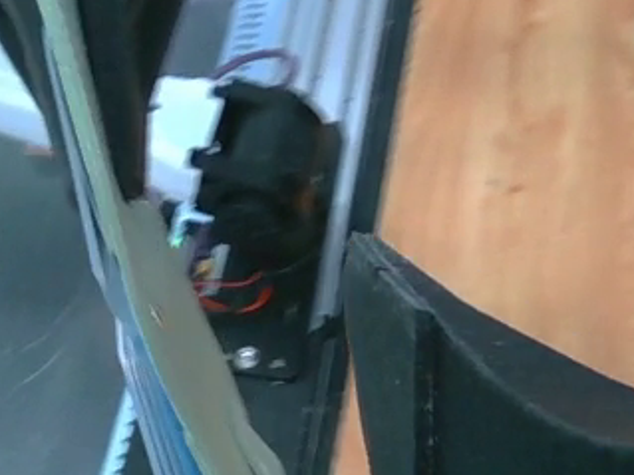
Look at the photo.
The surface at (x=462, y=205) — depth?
60.7 cm.
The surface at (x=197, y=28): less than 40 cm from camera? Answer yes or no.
No.
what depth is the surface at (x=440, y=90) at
65.5 cm.
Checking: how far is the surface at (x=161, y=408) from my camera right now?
18.4 cm.
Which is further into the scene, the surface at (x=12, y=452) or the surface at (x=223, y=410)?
The surface at (x=12, y=452).
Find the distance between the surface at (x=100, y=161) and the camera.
18.6 cm.
